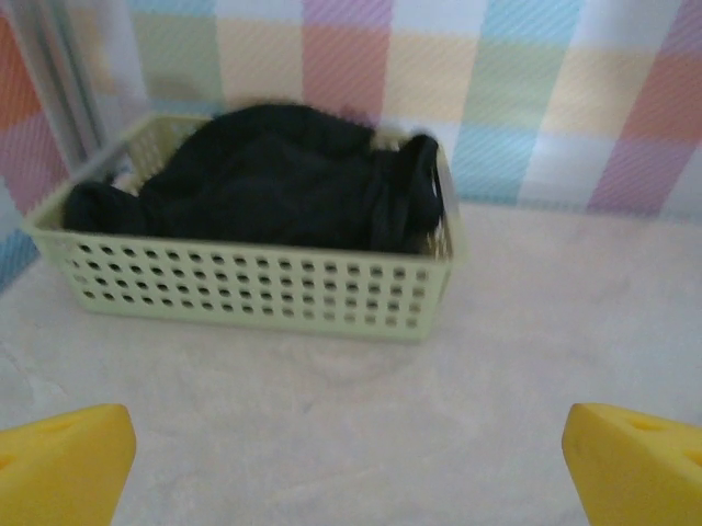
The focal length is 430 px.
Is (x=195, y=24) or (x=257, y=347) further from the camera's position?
(x=195, y=24)

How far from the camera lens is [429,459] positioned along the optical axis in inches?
10.09

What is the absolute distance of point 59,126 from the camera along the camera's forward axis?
1.541 ft

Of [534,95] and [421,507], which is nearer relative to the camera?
[421,507]

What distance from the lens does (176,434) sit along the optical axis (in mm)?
259

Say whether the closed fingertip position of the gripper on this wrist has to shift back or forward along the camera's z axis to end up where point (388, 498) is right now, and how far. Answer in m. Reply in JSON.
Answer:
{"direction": "forward", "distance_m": 0.145}

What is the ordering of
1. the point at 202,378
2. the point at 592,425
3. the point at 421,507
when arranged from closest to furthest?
the point at 592,425 → the point at 421,507 → the point at 202,378

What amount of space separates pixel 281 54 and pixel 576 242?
0.36 m

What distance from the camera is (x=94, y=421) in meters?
0.08

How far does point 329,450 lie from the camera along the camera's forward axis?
0.26 meters

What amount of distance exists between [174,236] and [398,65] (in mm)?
284

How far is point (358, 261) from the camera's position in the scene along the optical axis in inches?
11.08

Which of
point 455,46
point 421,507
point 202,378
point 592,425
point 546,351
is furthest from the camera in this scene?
point 455,46

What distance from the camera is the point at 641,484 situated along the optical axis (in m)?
0.07

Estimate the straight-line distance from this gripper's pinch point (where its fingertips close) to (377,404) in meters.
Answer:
0.20

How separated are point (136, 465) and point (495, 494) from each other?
205 millimetres

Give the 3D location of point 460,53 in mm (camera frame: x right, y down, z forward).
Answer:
(116, -212, 429)

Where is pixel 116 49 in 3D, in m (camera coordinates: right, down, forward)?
(-0.240, -0.227, 0.450)

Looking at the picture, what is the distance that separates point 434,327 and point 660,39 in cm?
35.8

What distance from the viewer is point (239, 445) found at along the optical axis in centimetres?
25.6

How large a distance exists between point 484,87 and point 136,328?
1.319 ft

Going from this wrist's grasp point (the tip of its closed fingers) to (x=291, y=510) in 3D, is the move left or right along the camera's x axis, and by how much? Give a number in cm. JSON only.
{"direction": "left", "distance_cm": 3.0}

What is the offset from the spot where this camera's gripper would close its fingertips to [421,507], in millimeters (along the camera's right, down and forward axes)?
(42, 99, 142)

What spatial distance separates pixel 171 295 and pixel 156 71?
285 millimetres

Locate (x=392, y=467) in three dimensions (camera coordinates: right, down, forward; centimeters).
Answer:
(2.8, 11.9, 25.1)

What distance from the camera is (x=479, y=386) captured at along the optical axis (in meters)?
0.30

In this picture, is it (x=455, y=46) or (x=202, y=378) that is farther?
(x=455, y=46)
